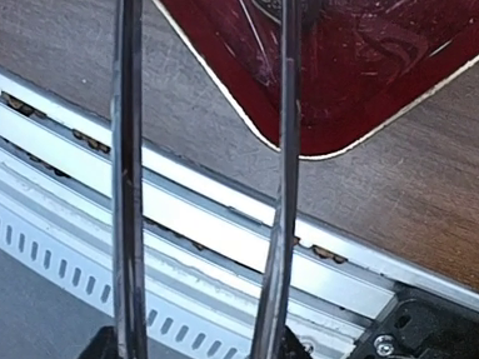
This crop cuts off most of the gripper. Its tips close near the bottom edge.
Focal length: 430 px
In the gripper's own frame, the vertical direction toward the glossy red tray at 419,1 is up.
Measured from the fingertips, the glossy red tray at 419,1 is 15.5cm away.
